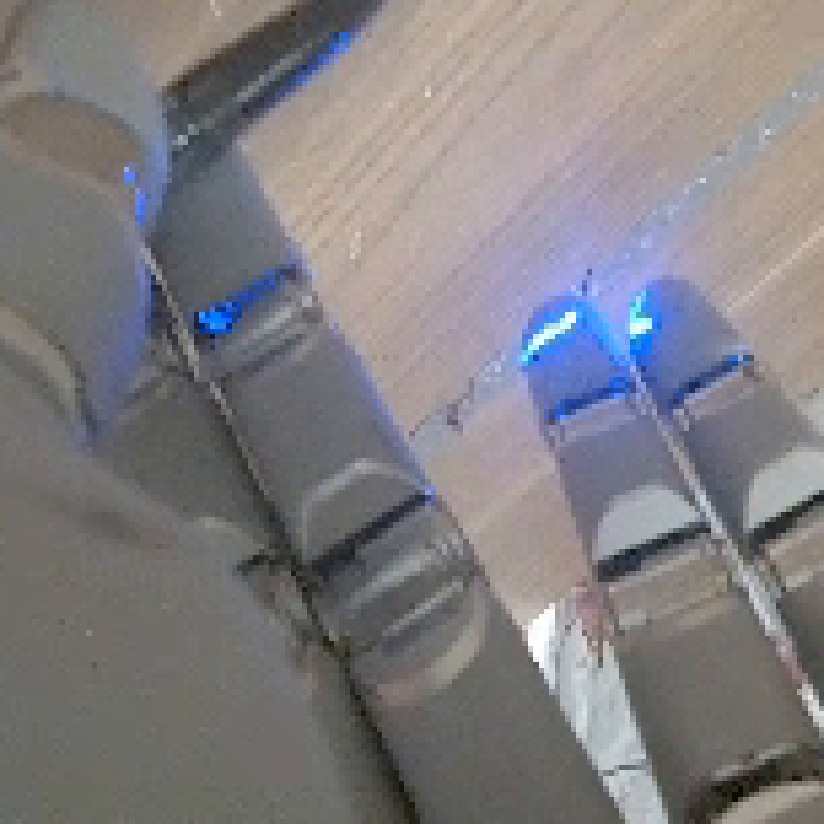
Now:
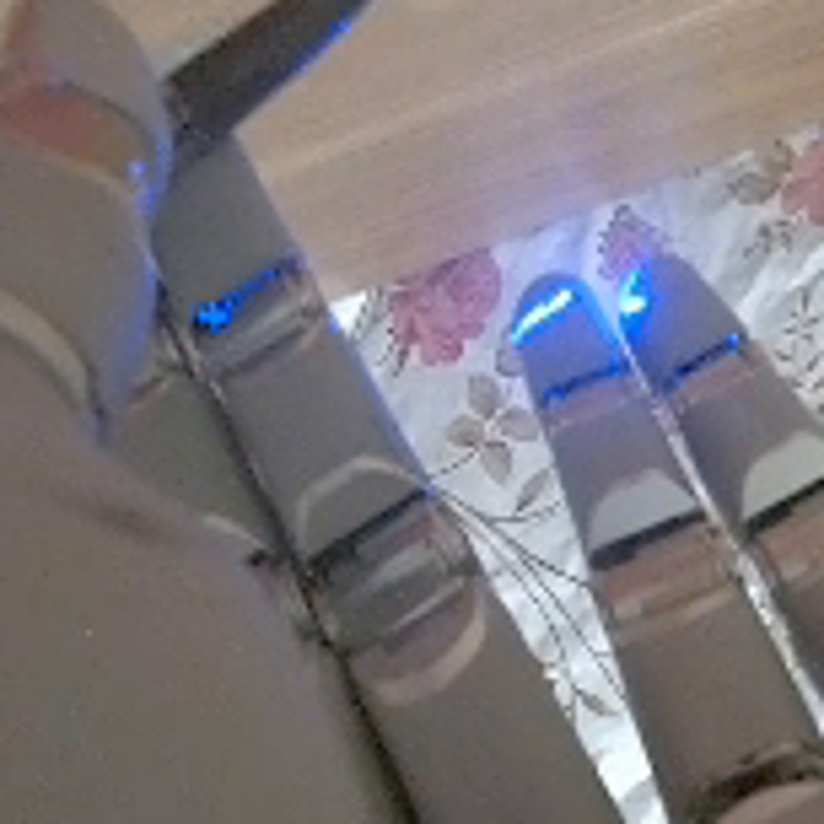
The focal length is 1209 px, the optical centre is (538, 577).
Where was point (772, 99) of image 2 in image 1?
out of view
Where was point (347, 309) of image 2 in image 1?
[541, 629]
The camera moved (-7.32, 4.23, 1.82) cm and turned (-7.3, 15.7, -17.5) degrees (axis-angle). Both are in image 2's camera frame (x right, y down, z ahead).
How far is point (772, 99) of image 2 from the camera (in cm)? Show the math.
Same point in image 1: out of view, so can't triangulate
Depth by eye ≈ 53.3 cm
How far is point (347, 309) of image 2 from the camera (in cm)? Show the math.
Same point in image 1: (541, 629)
Lens distortion: small, but non-square pixels can throw off triangulation
Depth by eye ≈ 62.0 cm
